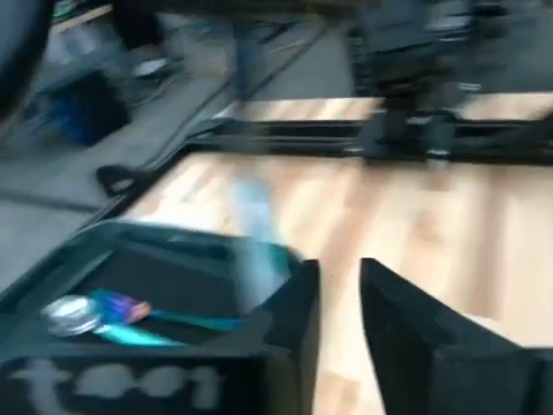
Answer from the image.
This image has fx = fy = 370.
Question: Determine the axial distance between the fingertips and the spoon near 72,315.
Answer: 0.210 metres

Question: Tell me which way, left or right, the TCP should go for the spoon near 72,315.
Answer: left

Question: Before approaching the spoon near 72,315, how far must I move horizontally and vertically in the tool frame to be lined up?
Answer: left 0.244 metres, down 0.166 metres

